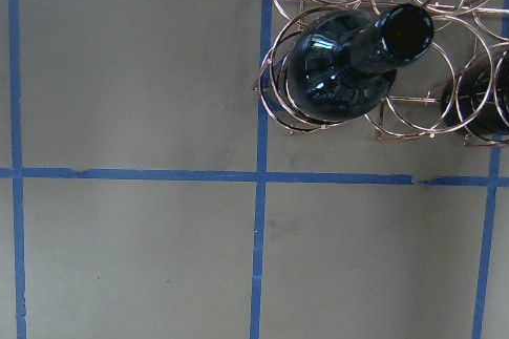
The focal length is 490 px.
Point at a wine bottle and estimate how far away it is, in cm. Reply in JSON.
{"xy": [344, 59], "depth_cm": 28.6}
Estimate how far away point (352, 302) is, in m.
0.51
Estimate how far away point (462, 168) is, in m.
0.49
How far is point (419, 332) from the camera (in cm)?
51.6
